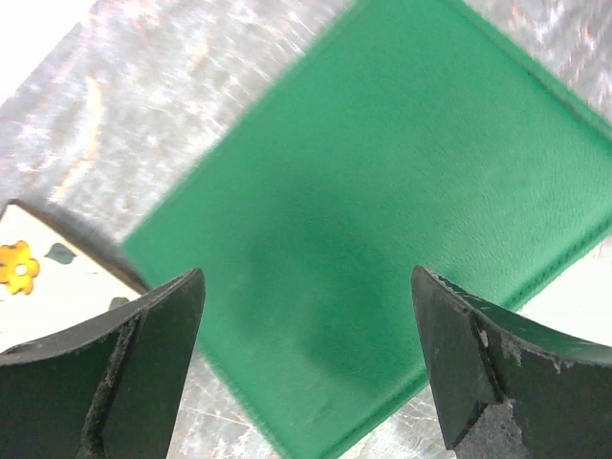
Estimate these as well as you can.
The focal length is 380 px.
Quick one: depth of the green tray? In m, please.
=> 0.184 m
